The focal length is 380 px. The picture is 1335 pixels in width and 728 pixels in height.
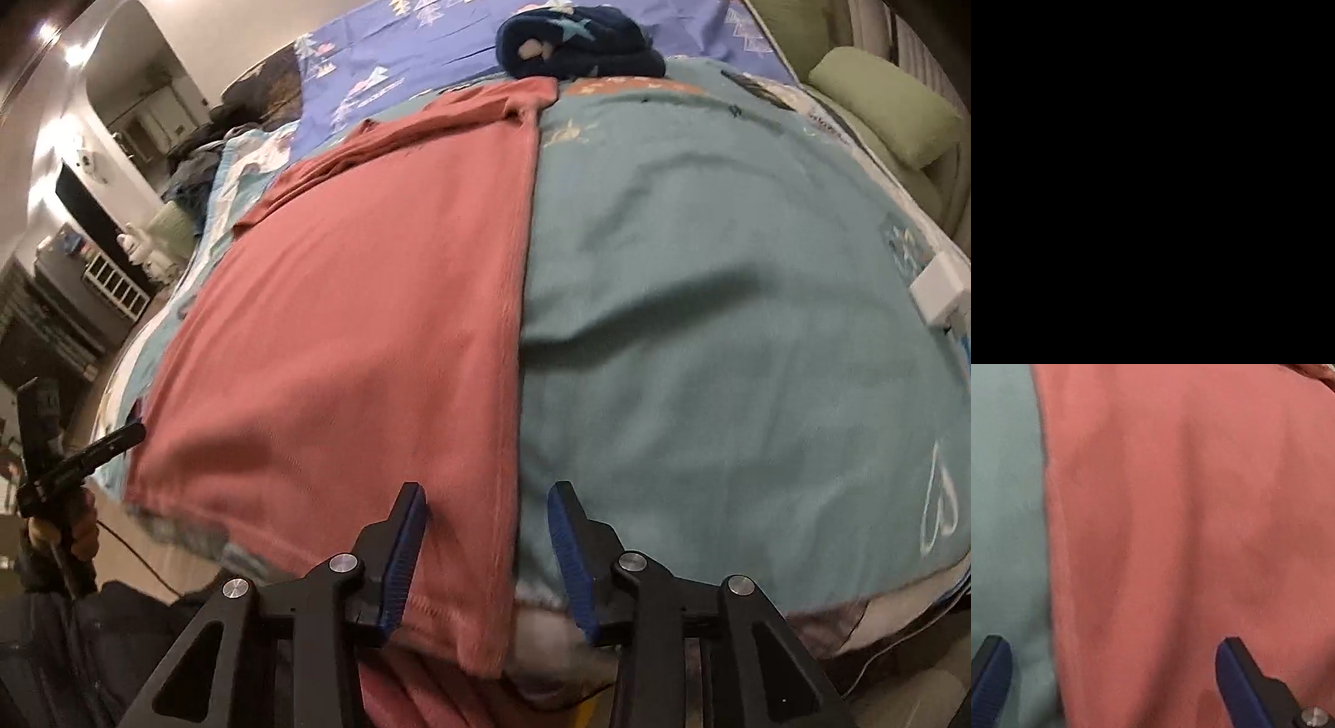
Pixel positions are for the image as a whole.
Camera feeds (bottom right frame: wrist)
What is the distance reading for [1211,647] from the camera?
0.133 meters

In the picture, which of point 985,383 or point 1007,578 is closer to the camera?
point 1007,578

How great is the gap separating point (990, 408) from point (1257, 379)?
22.2 cm

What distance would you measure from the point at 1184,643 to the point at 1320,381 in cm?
39.9

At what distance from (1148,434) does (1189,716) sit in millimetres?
132

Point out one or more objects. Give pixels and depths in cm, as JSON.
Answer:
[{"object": "salmon-pink garment", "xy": [1207, 494], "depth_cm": 17.0}]

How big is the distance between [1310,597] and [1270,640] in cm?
3.5

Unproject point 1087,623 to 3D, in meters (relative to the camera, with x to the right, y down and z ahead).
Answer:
(-0.021, 0.026, 0.120)

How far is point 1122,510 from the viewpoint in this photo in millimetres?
150

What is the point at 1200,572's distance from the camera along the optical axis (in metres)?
0.146

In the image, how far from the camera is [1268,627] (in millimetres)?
147

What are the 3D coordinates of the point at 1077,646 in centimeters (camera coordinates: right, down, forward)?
(-2.4, 3.2, 11.5)

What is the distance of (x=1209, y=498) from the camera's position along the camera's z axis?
170mm

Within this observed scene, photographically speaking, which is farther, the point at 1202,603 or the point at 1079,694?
the point at 1202,603

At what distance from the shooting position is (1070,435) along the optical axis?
166mm

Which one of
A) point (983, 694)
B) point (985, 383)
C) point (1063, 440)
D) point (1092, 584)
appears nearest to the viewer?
point (983, 694)

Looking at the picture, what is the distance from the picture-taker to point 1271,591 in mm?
157

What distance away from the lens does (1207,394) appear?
0.233 metres
